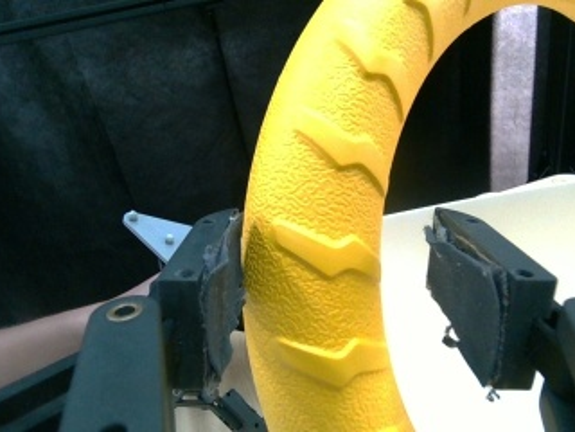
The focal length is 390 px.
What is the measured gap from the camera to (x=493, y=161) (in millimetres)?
1389

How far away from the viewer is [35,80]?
975 millimetres

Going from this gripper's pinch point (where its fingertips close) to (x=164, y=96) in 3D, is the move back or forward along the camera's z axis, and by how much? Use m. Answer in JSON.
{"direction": "forward", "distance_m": 0.953}

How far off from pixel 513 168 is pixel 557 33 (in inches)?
17.64

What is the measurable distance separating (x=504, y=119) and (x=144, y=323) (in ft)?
4.94

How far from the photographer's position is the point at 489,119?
1.33 meters

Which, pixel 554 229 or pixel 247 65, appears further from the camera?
pixel 247 65

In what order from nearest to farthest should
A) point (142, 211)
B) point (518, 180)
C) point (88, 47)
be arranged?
point (88, 47)
point (142, 211)
point (518, 180)

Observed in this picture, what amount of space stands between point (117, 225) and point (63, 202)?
0.504 ft

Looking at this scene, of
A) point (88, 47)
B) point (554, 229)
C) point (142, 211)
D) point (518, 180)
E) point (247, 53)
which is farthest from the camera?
point (518, 180)

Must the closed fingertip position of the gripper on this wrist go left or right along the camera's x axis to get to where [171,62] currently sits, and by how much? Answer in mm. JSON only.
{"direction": "left", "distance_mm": 318}

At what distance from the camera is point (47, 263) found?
1.19 metres

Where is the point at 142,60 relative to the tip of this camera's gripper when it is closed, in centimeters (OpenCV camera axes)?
(-38.5, -40.8, 90.7)

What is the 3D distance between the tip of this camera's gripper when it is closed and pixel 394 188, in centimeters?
133.8

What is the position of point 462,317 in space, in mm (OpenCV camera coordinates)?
(41, 24, 89)

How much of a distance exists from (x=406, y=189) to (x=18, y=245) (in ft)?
4.11

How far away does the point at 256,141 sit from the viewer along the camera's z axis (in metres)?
1.18

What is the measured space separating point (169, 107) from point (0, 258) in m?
0.67

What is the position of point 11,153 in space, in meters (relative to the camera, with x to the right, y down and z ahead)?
(-0.718, -0.162, 1.041)

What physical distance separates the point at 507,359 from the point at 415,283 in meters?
0.20

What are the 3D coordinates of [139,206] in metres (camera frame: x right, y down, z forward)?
(-0.432, -0.029, 1.160)

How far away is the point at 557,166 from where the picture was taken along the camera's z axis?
1232mm

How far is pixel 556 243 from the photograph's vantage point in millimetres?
243

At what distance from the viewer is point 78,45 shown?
0.96m

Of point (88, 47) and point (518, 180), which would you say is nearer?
point (88, 47)

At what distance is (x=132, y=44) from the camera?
99.7 cm

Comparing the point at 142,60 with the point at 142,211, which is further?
the point at 142,211
